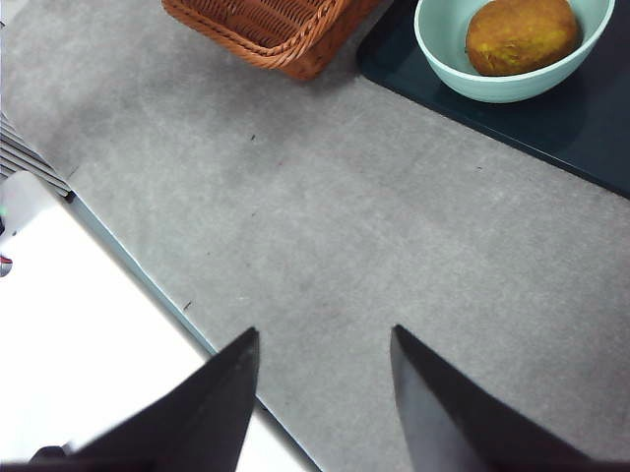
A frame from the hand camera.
From where the picture was taken, the bowl seen at (492, 88) is about 28.0 centimetres away.
The spot at (234, 178) is farther from the camera than the spot at (298, 418) by 9.2 centimetres.
Taking the spot at (284, 274) as the reference, the spot at (114, 96) is farther away by 14.7 centimetres.
The direct distance between the bowl seen at (492, 88) and the spot at (223, 281) works out to 24.0 centimetres.
The z-distance from the camera to the spot at (54, 115) is 51.3 centimetres.
Measured point to point, the spot at (284, 274) and the spot at (54, 115) are 36.9 centimetres apart.
From where the picture was taken, the spot at (17, 42) is about 60.5 centimetres away.
Relative to the camera, the spot at (223, 281) sits at a depth of 35.7 centimetres.
